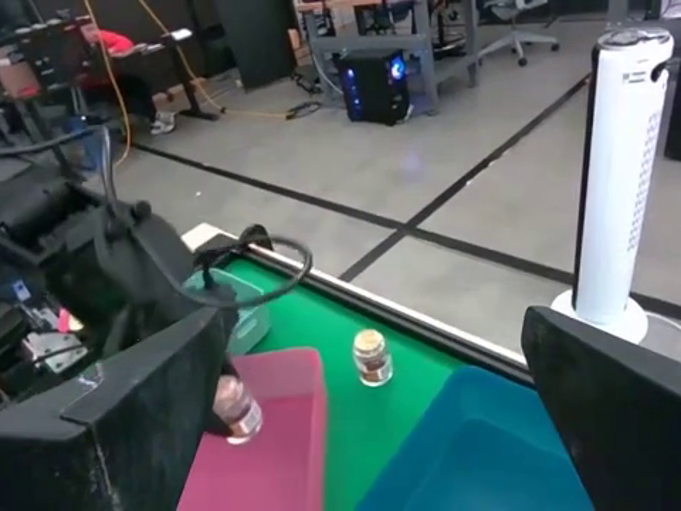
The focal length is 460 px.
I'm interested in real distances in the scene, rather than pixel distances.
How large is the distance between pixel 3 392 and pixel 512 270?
67.94 inches

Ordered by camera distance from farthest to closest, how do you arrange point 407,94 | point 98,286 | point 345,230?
point 407,94, point 345,230, point 98,286

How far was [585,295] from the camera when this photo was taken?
4.910 feet

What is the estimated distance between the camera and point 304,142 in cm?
360.4

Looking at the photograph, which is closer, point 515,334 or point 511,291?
point 515,334

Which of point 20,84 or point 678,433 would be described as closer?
point 678,433

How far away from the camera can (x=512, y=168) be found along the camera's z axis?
8.356 ft

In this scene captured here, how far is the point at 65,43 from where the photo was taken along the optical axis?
3.69 m

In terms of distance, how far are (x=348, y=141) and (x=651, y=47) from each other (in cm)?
253.9

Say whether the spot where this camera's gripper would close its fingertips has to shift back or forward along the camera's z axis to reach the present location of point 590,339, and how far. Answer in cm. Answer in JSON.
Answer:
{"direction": "back", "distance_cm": 2.0}

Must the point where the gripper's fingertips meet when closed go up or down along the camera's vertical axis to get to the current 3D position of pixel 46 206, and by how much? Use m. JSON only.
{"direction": "up", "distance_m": 0.055}

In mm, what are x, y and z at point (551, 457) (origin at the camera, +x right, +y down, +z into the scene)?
(195, 187, 424)

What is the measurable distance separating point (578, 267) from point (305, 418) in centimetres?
124.5

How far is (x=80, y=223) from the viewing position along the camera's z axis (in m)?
0.34

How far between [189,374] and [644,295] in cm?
191.5

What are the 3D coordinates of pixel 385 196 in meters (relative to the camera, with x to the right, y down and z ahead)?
(0.254, -0.335, 2.623)

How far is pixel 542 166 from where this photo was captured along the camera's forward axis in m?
2.49

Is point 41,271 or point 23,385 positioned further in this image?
point 23,385

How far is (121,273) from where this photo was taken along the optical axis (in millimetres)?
313

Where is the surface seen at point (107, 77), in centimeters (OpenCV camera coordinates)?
(-213.7, -163.1, 418.8)

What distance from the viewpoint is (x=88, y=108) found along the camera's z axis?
439.2cm

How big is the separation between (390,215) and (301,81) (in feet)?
9.75

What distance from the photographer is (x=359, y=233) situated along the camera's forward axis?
237.6 centimetres

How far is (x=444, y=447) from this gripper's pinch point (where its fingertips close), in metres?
0.39

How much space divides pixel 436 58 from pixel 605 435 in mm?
4233

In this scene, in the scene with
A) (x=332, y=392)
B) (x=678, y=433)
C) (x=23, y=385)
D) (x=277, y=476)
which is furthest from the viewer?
(x=23, y=385)

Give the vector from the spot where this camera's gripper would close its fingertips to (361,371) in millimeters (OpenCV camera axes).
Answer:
(13, 114, 421)
